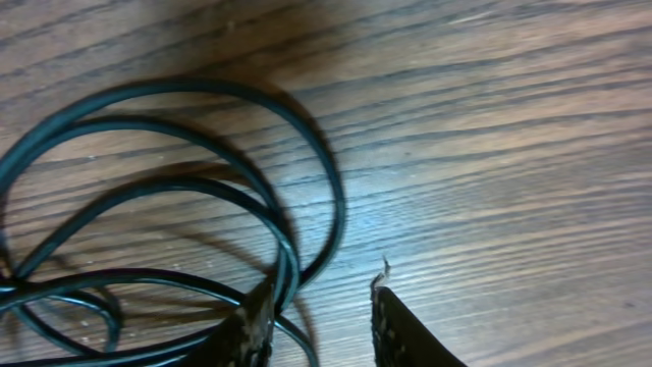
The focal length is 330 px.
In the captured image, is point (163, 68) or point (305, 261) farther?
point (305, 261)

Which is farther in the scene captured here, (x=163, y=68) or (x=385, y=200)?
(x=385, y=200)

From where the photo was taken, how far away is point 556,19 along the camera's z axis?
0.096 metres

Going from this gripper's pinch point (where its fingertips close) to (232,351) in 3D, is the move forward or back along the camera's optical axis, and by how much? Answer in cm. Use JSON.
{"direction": "back", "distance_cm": 3.7}

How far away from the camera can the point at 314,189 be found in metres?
0.118

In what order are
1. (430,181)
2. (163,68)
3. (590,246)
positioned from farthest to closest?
(590,246), (430,181), (163,68)

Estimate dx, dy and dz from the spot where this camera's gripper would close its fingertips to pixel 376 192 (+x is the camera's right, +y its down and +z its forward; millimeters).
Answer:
(19, -31, 25)

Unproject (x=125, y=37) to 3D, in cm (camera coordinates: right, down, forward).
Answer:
(-5.5, -4.0, 9.0)

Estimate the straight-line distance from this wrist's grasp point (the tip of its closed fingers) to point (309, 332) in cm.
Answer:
7.1

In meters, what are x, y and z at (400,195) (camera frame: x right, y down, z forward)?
(0.027, 0.004, 0.122)

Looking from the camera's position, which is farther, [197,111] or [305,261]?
[305,261]

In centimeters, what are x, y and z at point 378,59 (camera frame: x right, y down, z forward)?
(1.5, -3.7, 9.8)

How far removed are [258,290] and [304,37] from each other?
0.071 metres

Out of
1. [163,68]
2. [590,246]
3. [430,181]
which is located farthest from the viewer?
[590,246]

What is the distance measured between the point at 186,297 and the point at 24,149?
77 millimetres

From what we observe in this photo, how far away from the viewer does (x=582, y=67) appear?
0.104m

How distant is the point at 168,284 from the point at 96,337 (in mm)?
53

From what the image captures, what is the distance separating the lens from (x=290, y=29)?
9.2 cm

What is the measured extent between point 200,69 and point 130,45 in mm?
19

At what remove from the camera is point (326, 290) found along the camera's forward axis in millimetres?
143

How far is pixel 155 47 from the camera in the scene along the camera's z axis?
9.2 centimetres

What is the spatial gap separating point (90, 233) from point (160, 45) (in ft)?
0.247

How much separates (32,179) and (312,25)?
0.104m

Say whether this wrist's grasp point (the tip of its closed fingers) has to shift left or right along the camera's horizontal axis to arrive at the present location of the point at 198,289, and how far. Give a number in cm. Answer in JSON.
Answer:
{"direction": "left", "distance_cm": 5.1}

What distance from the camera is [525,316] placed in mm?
162

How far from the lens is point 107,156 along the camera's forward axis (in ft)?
0.349

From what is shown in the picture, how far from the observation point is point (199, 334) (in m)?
0.146
